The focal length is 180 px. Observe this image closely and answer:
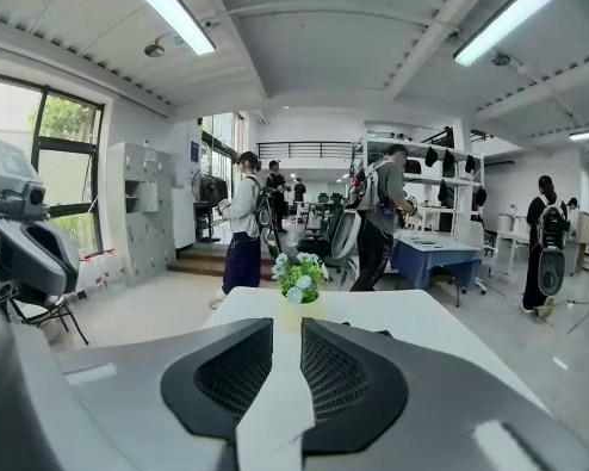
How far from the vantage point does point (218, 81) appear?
81.11 inches

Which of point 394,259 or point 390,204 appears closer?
point 390,204

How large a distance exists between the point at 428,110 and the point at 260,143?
13.014ft

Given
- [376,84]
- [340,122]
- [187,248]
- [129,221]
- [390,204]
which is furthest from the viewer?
[340,122]

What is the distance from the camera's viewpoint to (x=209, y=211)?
3.85 metres

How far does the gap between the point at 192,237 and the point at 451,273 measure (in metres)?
3.98

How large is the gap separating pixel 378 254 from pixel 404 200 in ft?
1.64

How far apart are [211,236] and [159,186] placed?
5.391 feet

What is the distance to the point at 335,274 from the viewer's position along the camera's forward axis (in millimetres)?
2499

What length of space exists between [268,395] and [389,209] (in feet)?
4.87

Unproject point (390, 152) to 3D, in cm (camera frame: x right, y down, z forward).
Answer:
(91.5, -78.8, 150.9)

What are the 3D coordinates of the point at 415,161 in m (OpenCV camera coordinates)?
(1.669, -1.007, 2.115)

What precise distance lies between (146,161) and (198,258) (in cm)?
165.7

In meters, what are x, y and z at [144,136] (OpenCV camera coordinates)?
(-2.447, -1.623, 2.191)

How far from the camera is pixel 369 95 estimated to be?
2256mm

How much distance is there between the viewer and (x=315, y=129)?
14.352 feet

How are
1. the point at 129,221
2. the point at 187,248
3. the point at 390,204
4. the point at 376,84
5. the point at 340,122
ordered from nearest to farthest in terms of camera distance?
the point at 390,204, the point at 129,221, the point at 376,84, the point at 187,248, the point at 340,122

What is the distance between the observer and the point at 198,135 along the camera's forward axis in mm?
3645

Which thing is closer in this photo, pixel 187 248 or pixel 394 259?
pixel 394 259

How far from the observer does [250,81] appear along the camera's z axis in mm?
2153

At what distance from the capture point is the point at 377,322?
17.19 inches

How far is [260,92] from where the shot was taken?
222.9 centimetres

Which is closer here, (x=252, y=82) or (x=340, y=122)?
(x=252, y=82)
